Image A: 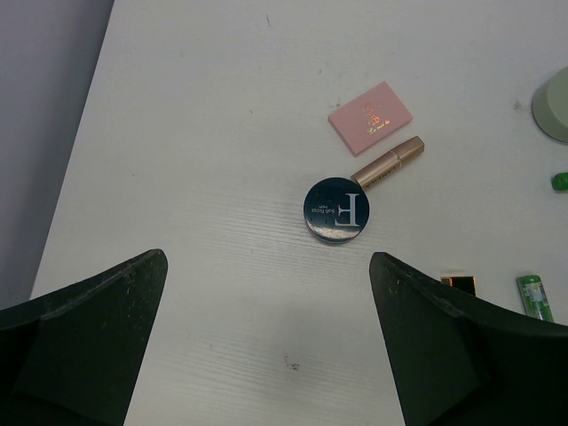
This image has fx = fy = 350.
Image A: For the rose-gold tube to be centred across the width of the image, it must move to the left.
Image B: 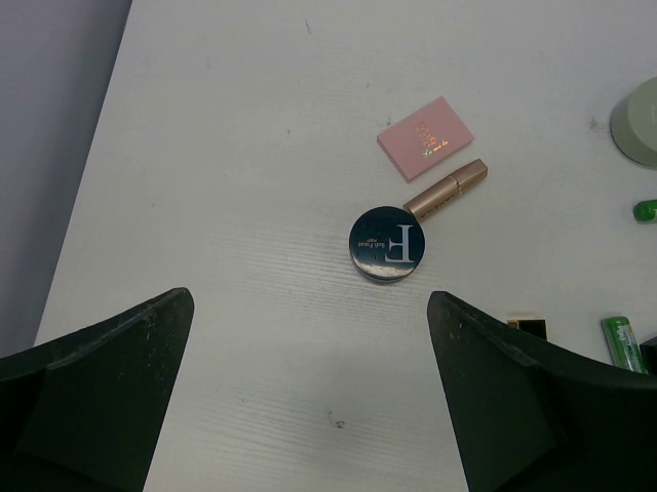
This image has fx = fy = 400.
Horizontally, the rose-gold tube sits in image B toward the right.
